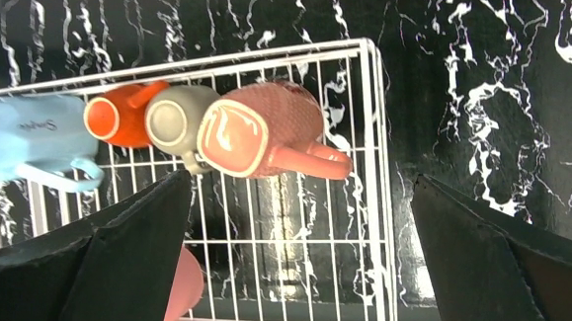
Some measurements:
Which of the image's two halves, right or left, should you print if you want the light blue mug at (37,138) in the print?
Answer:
left
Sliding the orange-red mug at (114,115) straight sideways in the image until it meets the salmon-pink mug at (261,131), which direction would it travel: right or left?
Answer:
right
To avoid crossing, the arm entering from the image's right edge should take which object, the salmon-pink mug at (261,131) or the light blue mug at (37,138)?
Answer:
the salmon-pink mug
